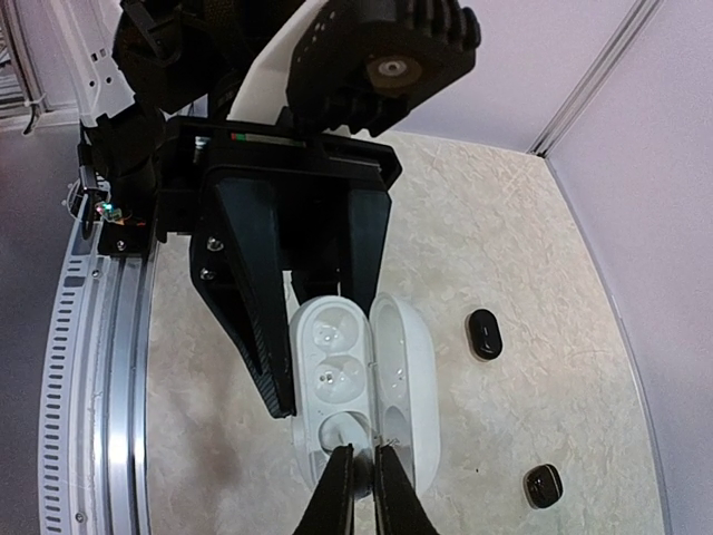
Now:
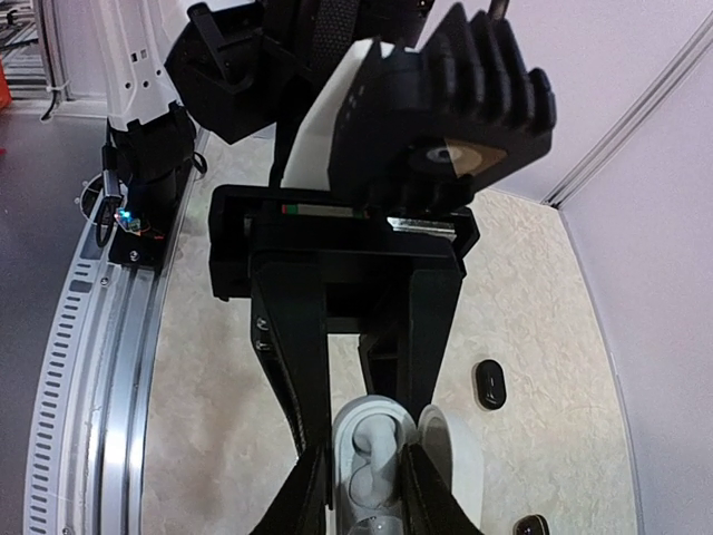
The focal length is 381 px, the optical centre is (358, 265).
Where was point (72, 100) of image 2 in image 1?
[51, 111]
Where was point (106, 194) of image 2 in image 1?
[84, 187]
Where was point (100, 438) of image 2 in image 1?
[103, 423]
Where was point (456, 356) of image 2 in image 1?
[447, 308]
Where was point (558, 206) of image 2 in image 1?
[544, 155]
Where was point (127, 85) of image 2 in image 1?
[91, 83]
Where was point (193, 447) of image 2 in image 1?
[191, 420]
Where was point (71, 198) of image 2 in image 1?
[59, 202]
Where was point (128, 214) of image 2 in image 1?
[110, 206]
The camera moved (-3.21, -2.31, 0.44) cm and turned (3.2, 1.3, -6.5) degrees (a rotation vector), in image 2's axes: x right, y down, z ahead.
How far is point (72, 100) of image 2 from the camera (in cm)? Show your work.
In image 1: (51, 111)
Lens distortion: too large to triangulate
Estimated depth ≈ 47.5 cm
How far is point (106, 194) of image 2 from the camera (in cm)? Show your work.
In image 1: (84, 187)
Lens distortion: too large to triangulate
Estimated depth ≈ 32.0 cm
